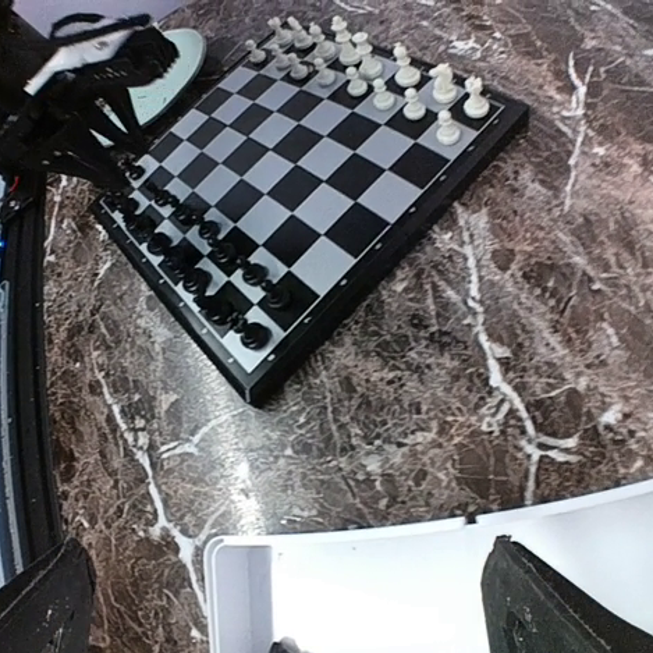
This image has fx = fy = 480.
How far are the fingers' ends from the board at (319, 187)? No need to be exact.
Roughly 278 mm

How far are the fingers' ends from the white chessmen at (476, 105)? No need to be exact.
Roughly 317 mm

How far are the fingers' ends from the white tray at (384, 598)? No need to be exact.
Roughly 166 mm

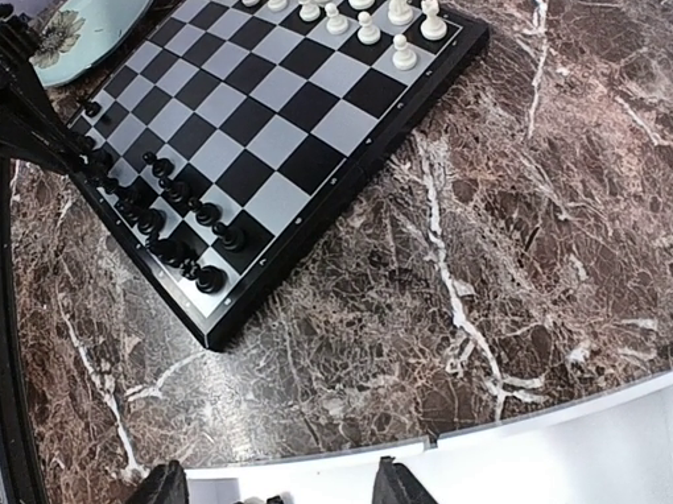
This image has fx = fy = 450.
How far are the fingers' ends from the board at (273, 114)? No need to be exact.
Roughly 252 mm

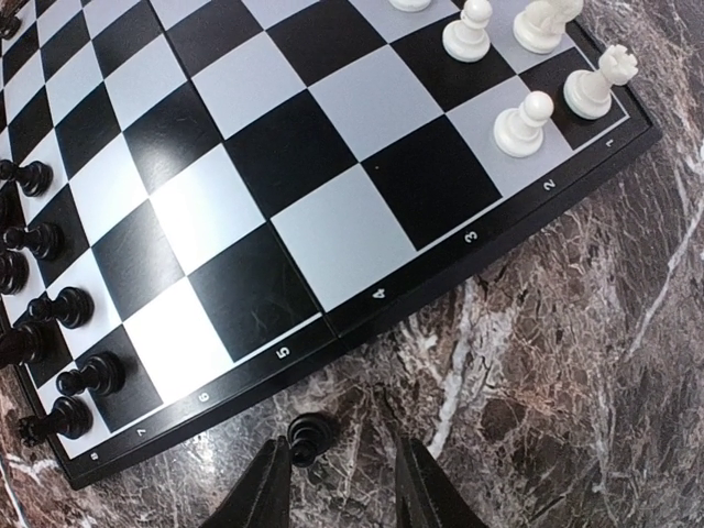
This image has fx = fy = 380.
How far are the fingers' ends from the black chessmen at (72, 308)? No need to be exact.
Roughly 106 mm

